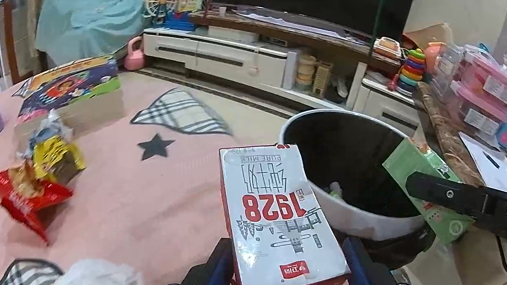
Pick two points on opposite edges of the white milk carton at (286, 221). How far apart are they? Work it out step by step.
Actual span ≈ 4.5 cm
Edges: (228, 231), (325, 216)
Span in the image = √((325 - 228)² + (231 - 216)²) = 98 px
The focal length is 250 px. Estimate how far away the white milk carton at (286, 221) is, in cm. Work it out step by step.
Distance from the camera = focal length × actual span / span in the image = 250 × 4.5 / 98 = 11.5 cm
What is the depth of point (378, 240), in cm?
21.8
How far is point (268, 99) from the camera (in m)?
1.424
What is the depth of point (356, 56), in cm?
113.3
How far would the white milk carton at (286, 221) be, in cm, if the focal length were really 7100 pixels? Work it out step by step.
Distance from the camera = focal length × actual span / span in the image = 7100 × 4.5 / 98 = 326.0 cm
